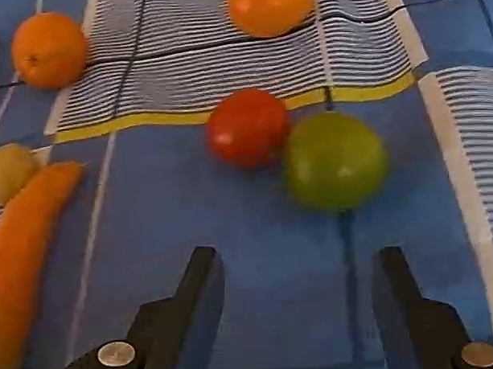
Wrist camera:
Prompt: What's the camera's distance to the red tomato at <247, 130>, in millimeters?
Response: 171mm

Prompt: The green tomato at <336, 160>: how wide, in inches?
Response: 1.3in

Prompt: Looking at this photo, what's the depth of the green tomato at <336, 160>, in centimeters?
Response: 14.9cm

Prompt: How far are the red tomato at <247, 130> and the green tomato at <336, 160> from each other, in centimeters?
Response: 3.8cm

